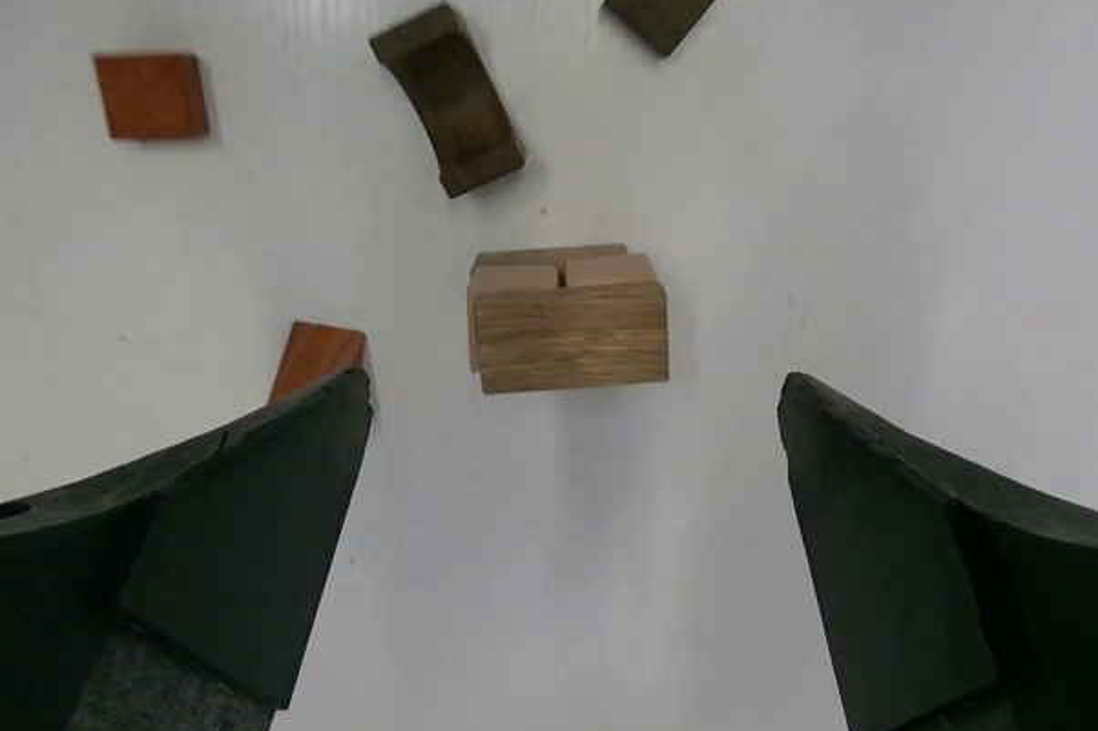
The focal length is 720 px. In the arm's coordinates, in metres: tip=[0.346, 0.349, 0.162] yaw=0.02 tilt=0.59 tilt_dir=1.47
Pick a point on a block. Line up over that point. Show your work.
Block: at (152, 92)
Where the gripper would land: (563, 279)
Error right in the image ≈ -0.144 m
Error up in the image ≈ 0.059 m
Image right, in the arm's axes = (cos(yaw), sin(yaw)) = (cos(0.02), sin(0.02)) = (1.000, 0.020)
Image up, in the arm's axes = (-sin(yaw), cos(yaw)) = (-0.020, 1.000)
Move = error right × image right + error up × image up = -0.144 × (1.000, 0.020) + 0.059 × (-0.020, 1.000) = (-0.145, 0.056) m
Target = tip + move = (0.346, 0.349) + (-0.145, 0.056) = (0.201, 0.405) m
Length of the move = √((-0.145)² + 0.056²) = 0.155 m
Already lined up (within 0.02 m)? 0.155 ≥ 0.02, so no
